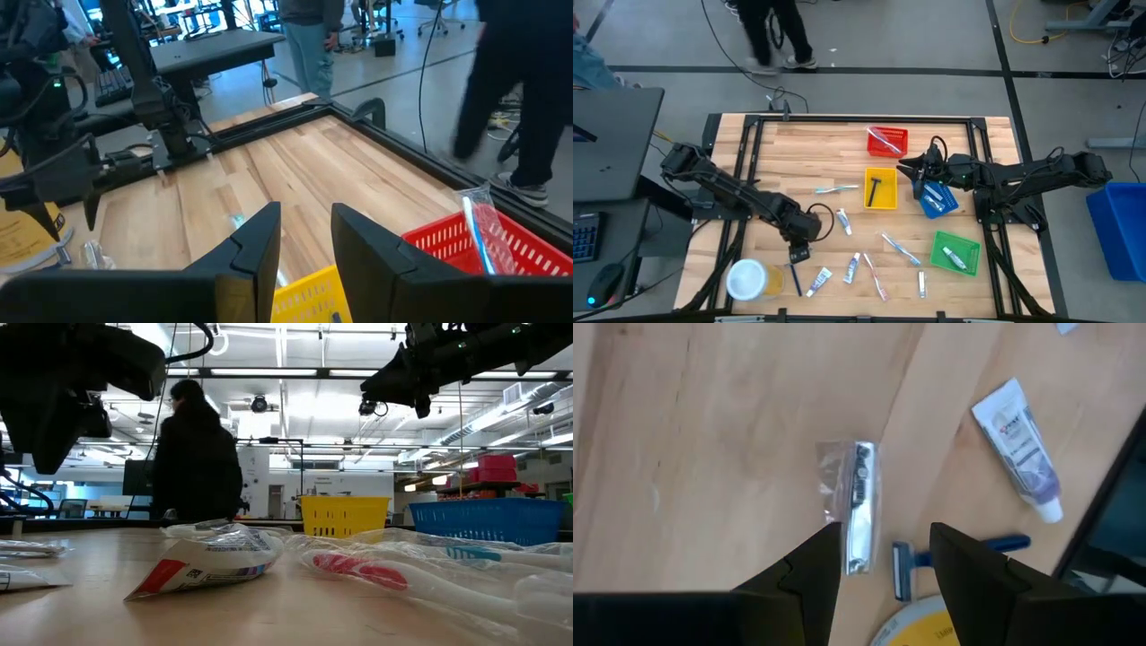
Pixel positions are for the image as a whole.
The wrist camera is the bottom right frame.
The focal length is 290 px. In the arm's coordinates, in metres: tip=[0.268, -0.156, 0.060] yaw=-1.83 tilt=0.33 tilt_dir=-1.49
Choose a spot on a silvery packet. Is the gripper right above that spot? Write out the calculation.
Silvery packet: pixel (852, 503)
Going straight down, the gripper lands at: (849, 498)
Offset right in the image ≈ 0.001 m
Offset up in the image ≈ -0.002 m
Image right, in the arm's axes = (cos(yaw), sin(yaw)) = (cos(-1.83), sin(-1.83)) = (-0.256, -0.967)
Image up, in the arm's axes = (-sin(yaw), cos(yaw)) = (0.967, -0.256)
Move = offset right × image right + offset up × image up = 0.001 × (-0.256, -0.967) + (-0.002) × (0.967, -0.256) = (-0.002, 0.000) m
Target = tip + move = (0.268, -0.156) + (-0.002, 0.000) = (0.266, -0.156) m
Length of the move = √((-0.002)² + 0.000²) = 0.002 m
Lined up (within 0.02 m)? 0.002 < 0.02, so yes
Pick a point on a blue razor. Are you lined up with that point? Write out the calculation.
Blue razor: pixel (904, 570)
Going straight down, the gripper lands at: (849, 498)
Offset right in the image ≈ 0.037 m
Offset up in the image ≈ -0.051 m
Image right, in the arm's axes = (cos(yaw), sin(yaw)) = (cos(-1.83), sin(-1.83)) = (-0.256, -0.967)
Image up, in the arm's axes = (-sin(yaw), cos(yaw)) = (0.967, -0.256)
Move = offset right × image right + offset up × image up = 0.037 × (-0.256, -0.967) + (-0.051) × (0.967, -0.256) = (-0.059, -0.023) m
Target = tip + move = (0.268, -0.156) + (-0.059, -0.023) = (0.209, -0.179) m
Length of the move = √((-0.059)² + (-0.023)²) = 0.063 m
Lined up (within 0.02 m)? 0.063 ≥ 0.02, so no
